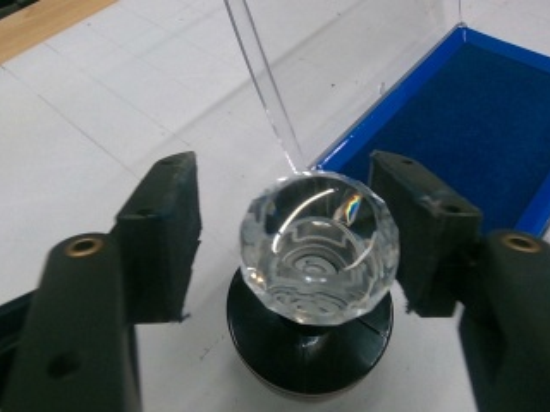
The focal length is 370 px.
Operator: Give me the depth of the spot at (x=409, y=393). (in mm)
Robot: 124 millimeters from the camera.
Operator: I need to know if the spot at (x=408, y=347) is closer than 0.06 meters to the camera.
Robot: no
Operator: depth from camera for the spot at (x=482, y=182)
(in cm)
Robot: Its depth is about 15.2 centimeters.
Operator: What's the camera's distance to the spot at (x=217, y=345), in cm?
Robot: Around 13.6 centimeters.
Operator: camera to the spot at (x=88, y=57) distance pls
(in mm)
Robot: Depth: 238 millimeters.
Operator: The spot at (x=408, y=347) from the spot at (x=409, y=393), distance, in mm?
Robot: They're about 15 millimeters apart.
